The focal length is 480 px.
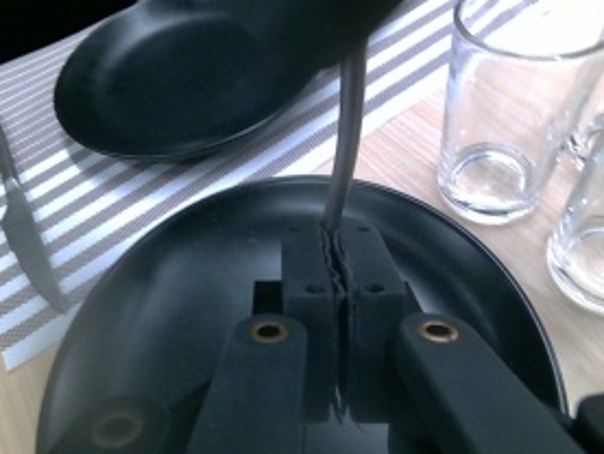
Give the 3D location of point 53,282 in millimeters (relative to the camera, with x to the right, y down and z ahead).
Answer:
(-151, 34, 281)

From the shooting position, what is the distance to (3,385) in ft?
0.81

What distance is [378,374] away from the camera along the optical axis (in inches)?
3.25

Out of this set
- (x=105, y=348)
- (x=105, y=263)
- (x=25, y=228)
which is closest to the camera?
(x=105, y=348)

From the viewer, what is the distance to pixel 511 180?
23.4 cm

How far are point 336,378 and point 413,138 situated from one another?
0.25m

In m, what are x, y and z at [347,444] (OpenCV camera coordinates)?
(0.019, 0.091, 0.199)

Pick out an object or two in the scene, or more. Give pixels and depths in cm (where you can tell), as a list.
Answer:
- thin handle (347, 129)
- knife (22, 221): 31.3 cm

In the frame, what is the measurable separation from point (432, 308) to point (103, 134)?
0.25 meters

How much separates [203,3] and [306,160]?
0.666ft

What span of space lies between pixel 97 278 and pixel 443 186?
21.1cm

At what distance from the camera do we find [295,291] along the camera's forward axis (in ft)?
0.27

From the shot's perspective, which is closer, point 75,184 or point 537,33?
point 537,33

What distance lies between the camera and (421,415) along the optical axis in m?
0.06

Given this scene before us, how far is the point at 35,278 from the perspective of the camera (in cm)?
28.4

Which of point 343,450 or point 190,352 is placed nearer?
point 343,450

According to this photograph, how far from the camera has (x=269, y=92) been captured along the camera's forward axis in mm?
343

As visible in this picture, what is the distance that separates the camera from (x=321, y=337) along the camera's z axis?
81 millimetres
